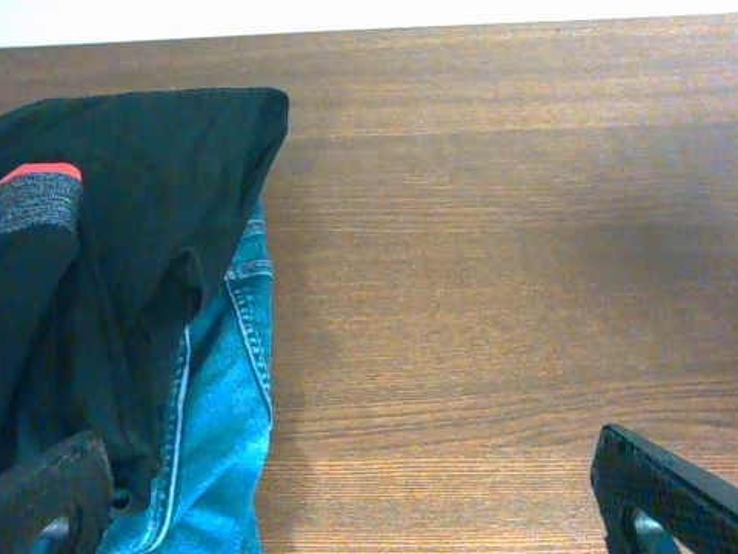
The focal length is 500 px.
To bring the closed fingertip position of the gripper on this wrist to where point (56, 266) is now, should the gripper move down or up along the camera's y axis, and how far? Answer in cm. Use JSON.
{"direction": "up", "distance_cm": 3.9}

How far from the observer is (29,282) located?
0.786 ft

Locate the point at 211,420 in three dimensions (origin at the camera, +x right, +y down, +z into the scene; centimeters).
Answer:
(-9.8, 8.9, 30.5)

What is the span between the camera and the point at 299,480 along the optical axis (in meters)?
0.331

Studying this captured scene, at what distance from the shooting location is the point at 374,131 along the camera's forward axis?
0.463m

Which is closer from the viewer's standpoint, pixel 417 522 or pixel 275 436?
pixel 417 522

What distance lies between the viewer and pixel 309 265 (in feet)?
1.318

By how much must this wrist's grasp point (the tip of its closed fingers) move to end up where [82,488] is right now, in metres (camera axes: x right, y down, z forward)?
(-0.046, 0.003, -0.011)

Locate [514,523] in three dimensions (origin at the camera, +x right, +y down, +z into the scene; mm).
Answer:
(92, 157, 318)

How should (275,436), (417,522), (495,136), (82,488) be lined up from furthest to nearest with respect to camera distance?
(495,136), (275,436), (417,522), (82,488)

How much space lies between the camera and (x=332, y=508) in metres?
0.323

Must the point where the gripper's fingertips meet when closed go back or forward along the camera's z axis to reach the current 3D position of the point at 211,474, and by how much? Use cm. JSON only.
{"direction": "forward", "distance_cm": 18.6}

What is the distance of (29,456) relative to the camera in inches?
8.25

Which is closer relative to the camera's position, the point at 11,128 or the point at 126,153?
the point at 126,153

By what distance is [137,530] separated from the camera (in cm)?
24.6

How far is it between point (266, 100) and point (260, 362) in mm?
192

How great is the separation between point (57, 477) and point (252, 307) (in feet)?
0.930

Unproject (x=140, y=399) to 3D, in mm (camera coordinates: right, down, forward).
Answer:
(-117, 63, 251)

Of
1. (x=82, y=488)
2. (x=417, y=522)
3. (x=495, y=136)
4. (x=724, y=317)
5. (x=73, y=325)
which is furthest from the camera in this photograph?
(x=495, y=136)

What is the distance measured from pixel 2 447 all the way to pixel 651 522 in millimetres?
242

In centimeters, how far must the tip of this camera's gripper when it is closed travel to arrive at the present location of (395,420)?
26.2

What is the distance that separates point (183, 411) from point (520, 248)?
0.914 feet

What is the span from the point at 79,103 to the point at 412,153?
0.917 feet

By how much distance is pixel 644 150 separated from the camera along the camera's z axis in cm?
44.9

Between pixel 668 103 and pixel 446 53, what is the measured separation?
8.43 inches

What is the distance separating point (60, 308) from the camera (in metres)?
0.246

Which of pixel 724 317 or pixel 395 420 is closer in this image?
pixel 395 420
